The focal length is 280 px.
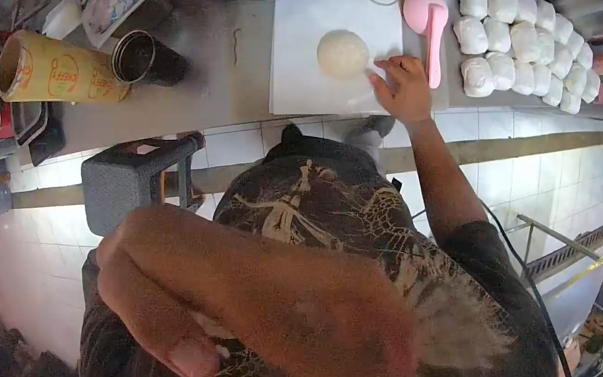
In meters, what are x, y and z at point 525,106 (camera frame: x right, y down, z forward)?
(1.310, -0.464, 1.214)

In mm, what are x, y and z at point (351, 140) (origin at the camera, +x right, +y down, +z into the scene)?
(227, -216, 1250)

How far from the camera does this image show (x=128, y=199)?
32.79 inches

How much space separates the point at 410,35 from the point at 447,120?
0.986 meters

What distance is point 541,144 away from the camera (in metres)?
1.431

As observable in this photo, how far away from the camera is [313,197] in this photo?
357mm

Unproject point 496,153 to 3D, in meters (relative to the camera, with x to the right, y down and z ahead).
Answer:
(1.202, -0.199, 1.430)

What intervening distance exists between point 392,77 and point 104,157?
3.003 ft

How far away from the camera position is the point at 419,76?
43.8 cm

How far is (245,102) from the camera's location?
527mm

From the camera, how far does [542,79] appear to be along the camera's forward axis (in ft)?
1.547

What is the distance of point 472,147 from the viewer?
1.406 m

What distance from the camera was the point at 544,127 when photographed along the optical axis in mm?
1299

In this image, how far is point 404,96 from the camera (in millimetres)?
447
